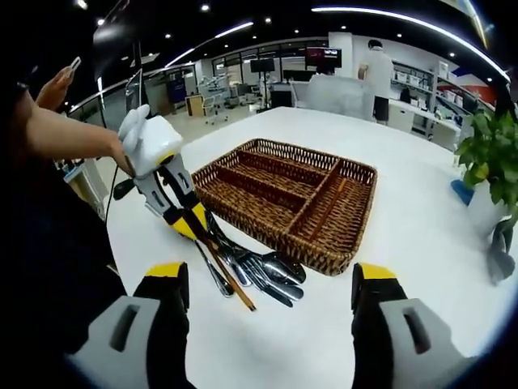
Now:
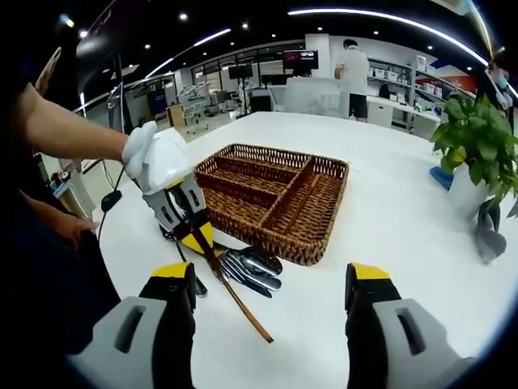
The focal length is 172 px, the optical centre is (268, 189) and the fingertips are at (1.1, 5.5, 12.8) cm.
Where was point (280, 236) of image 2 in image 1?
[309, 244]
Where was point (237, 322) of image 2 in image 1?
[253, 330]
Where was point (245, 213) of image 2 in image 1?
[268, 214]
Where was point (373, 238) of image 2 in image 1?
[396, 250]
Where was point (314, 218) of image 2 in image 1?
[340, 225]
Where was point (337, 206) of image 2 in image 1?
[367, 215]
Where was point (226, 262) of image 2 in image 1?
[245, 267]
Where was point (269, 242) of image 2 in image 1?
[295, 249]
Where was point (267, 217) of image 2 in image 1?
[294, 222]
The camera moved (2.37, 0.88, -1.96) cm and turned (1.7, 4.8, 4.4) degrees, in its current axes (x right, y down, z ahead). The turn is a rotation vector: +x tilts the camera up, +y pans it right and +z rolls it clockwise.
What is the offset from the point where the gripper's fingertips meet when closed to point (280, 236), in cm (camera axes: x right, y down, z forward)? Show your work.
Same point in image 1: (309, 244)
Lens distortion: too large to triangulate
Depth by eye ≈ 22.4 cm
Right of the camera ≈ 1.6 cm
Down from the camera ≈ 6.3 cm
Offset = (right, down, depth) - fingertips = (1.6, 6.3, 22.4) - (1.1, 5.5, 12.8) = (0.5, 0.8, 9.6) cm
Between the fingers? no
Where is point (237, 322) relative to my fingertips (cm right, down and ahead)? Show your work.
Same point in image 1: (253, 330)
Lens distortion: too large to triangulate
Depth by eye ≈ 17.2 cm
Right of the camera ≈ -4.1 cm
Down from the camera ≈ 17.5 cm
Offset = (right, down, depth) - fingertips = (-4.1, 17.5, 17.2) - (1.1, 5.5, 12.8) = (-5.2, 12.0, 4.4) cm
Between the fingers? no
